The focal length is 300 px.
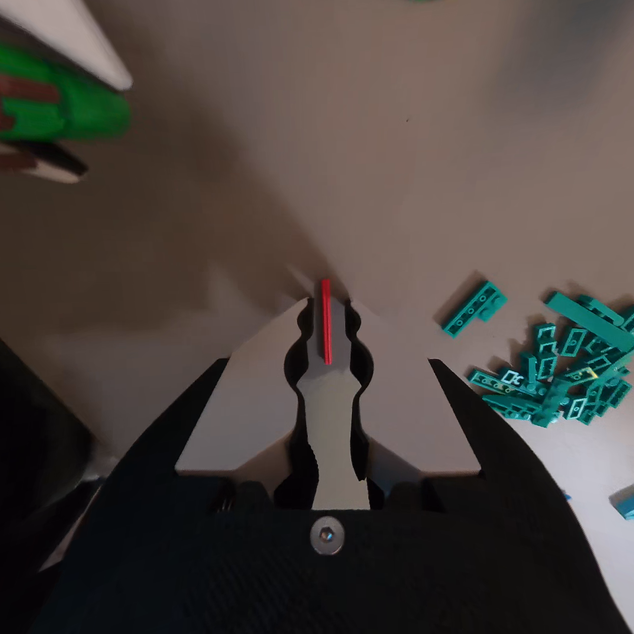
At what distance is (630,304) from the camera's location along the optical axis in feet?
0.485

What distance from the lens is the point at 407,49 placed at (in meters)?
0.118

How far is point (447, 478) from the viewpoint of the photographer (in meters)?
0.060

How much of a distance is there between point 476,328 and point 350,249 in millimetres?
81

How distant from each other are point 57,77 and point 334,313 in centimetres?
12.2

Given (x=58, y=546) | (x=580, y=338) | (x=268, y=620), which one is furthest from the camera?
(x=58, y=546)

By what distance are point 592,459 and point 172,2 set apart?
0.324 meters

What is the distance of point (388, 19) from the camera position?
0.115 metres

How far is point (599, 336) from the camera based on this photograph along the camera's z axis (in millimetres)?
147

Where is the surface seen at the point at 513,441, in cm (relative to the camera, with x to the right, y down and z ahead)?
(4.6, 2.9, 6.6)

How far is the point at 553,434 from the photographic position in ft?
0.593

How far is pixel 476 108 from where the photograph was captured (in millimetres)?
123

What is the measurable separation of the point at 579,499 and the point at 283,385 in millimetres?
254

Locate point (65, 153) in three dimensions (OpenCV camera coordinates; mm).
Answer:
(-63, -41, 80)

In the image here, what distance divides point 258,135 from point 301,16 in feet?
0.140

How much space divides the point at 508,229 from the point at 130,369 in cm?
21.6

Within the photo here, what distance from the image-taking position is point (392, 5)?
114mm

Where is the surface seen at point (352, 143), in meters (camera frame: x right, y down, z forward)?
(0.016, -0.074, 0.130)

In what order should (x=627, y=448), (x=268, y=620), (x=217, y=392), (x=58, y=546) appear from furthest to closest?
1. (x=58, y=546)
2. (x=627, y=448)
3. (x=217, y=392)
4. (x=268, y=620)

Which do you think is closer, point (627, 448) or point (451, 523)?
point (451, 523)

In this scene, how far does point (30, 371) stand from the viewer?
0.194 metres

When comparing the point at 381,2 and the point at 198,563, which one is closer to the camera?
the point at 198,563

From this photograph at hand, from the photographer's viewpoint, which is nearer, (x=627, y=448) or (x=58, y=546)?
(x=627, y=448)
